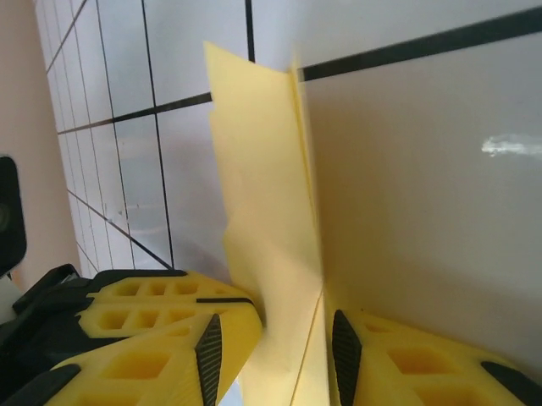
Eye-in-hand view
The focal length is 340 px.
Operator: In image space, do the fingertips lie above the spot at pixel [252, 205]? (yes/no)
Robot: no
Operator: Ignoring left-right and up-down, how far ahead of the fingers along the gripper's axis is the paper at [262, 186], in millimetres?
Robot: 43 mm
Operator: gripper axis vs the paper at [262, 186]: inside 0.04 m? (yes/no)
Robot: yes
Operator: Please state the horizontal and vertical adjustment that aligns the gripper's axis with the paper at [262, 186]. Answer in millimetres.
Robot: left: 5 mm; up: 25 mm
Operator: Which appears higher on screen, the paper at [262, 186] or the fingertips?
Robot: the paper at [262, 186]
